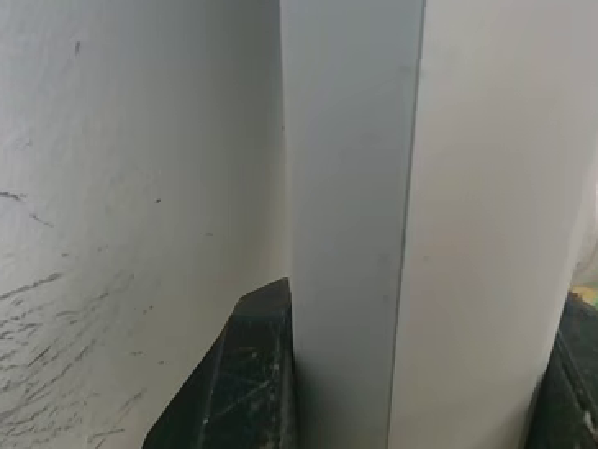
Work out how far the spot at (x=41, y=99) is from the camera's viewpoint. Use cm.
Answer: 8.9 cm.
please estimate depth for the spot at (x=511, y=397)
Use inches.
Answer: 2.6 in.
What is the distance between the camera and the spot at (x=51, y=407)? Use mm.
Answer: 107 mm.
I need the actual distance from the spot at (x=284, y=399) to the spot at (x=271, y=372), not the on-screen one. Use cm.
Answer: 0.3 cm.
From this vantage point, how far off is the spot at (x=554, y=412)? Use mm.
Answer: 65 mm.
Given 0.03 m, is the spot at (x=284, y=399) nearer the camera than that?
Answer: No.
